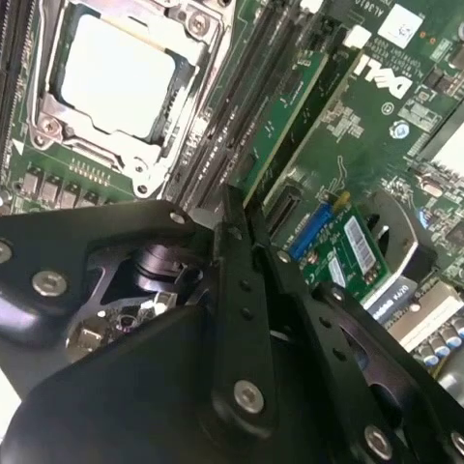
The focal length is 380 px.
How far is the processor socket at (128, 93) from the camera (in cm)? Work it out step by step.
Physical size ~ 7.7 cm
Edges: (33, 80), (200, 104)
Size in the image = sqrt((200 - 33)**2 + (104 - 80)**2) = 169 px
Depth = focal length * physical size / size in the image = 380 * 7.7 / 169 = 17.3 cm
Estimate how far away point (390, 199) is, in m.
0.15
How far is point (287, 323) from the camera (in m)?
0.10
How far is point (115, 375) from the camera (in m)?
0.07
